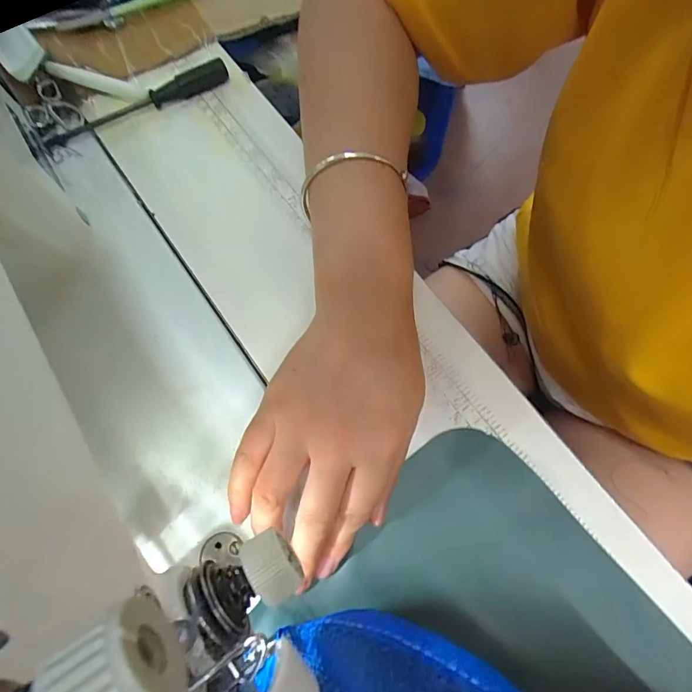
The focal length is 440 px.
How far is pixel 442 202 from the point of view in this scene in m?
1.32

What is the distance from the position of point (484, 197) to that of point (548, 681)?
4.703 feet

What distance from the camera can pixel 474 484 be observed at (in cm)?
25.4

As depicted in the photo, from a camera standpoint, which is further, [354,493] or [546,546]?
[546,546]

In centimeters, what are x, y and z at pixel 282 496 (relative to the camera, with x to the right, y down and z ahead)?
(-3.0, 7.1, 20.9)

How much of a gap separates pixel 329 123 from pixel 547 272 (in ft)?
0.64

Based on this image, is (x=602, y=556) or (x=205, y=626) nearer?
(x=205, y=626)

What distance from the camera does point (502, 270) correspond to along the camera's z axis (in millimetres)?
465

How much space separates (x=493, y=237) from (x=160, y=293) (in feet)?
1.23

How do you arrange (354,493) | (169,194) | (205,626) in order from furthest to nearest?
1. (169,194)
2. (354,493)
3. (205,626)

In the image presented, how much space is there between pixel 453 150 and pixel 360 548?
123.1 centimetres

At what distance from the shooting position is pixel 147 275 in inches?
11.73

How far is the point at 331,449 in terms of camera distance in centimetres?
20.8

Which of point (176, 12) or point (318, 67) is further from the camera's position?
point (176, 12)

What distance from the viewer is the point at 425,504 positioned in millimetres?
251

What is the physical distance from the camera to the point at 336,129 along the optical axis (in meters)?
0.32

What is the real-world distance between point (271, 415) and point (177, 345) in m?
0.10

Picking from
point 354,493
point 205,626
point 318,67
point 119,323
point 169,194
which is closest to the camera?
point 205,626

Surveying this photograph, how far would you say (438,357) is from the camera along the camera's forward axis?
277 millimetres

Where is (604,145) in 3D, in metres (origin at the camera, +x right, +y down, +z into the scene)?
(0.129, -0.100, 0.220)

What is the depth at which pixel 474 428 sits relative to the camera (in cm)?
26.3

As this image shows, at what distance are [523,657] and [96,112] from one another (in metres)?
0.46

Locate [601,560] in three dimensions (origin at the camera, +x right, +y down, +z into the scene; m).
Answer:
(0.139, 0.116, 0.239)
